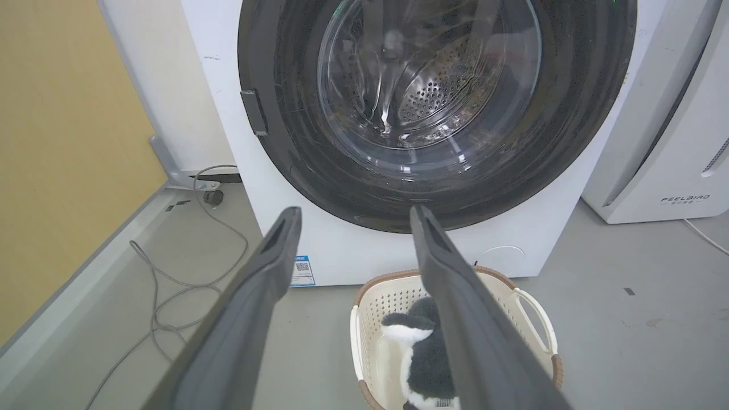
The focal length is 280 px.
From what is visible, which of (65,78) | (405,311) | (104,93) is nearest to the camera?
(405,311)

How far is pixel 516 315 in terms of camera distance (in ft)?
1.563

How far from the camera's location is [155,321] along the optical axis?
66.6 centimetres

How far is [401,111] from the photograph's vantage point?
449 mm

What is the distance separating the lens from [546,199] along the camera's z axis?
0.502 metres

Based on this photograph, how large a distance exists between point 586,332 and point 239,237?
3.042ft

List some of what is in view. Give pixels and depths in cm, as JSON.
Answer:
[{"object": "yellow wall", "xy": [56, 142], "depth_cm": 64.8}]

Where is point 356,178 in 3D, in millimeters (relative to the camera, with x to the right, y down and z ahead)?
(-8, -33, 457)

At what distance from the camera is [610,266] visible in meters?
0.681

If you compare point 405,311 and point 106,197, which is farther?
point 106,197

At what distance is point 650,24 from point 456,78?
0.247 m

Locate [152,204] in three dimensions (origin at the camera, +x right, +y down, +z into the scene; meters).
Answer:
(-0.755, 0.021, 0.997)

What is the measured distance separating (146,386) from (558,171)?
86.0 cm

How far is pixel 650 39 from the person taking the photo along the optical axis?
0.335m

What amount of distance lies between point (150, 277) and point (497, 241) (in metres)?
0.913

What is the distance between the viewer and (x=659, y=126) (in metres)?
0.612

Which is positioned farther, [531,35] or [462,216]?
[462,216]

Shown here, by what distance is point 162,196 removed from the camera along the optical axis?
3.431 feet
